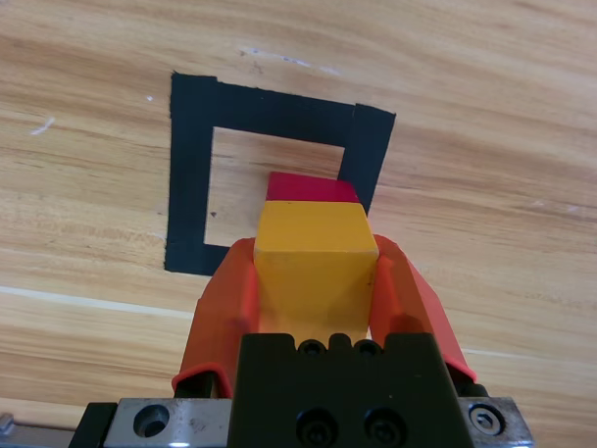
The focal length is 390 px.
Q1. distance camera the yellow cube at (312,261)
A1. 4.9 inches

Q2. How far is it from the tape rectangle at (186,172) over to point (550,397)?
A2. 11.0 inches

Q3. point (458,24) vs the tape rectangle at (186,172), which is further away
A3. the tape rectangle at (186,172)

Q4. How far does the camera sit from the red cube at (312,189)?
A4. 7.0 inches

